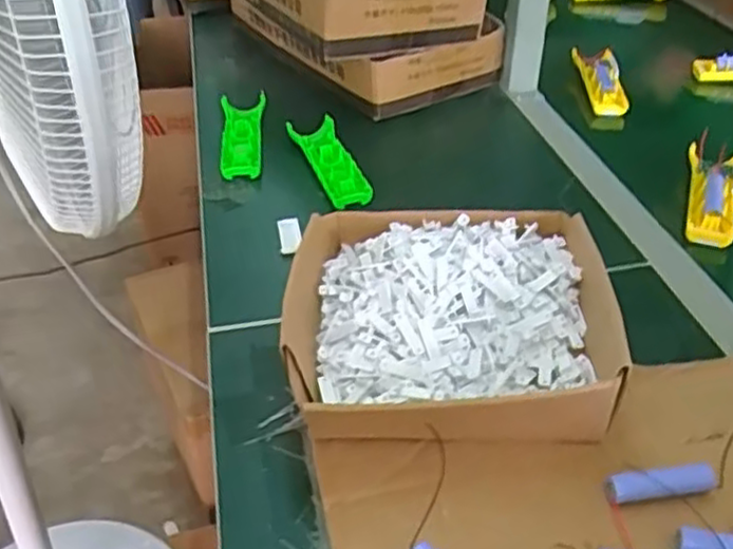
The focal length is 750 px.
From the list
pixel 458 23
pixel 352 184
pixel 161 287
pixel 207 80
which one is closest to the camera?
pixel 352 184

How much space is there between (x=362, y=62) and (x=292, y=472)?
0.522m

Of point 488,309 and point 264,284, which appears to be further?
point 264,284

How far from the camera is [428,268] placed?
0.592 metres

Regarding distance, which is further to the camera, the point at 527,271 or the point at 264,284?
the point at 264,284

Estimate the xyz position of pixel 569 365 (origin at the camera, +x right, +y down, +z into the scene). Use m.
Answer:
(0.149, 0.067, 0.547)

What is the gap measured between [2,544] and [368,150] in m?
0.837

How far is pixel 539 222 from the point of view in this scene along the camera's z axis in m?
0.636

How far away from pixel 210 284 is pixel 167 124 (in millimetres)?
995

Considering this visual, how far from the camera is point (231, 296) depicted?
0.656 m

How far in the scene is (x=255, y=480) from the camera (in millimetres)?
511

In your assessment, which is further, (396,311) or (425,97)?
(425,97)

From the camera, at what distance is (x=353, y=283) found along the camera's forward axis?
1.951ft

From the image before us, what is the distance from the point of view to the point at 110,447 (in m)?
1.449

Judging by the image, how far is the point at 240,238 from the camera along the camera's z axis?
0.736m

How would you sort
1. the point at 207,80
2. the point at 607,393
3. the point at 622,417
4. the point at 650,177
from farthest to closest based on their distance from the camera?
the point at 650,177 → the point at 207,80 → the point at 622,417 → the point at 607,393

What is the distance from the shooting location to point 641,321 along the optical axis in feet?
2.202

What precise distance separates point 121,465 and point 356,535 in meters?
1.054

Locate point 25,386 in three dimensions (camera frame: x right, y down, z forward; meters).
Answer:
(-0.720, 0.238, 1.583)

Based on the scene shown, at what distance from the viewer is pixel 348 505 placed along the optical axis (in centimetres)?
48.4

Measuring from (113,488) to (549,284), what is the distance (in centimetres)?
105.9

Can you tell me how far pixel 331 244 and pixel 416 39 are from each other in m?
0.347

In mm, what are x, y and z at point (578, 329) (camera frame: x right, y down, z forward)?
(164, 43, 576)
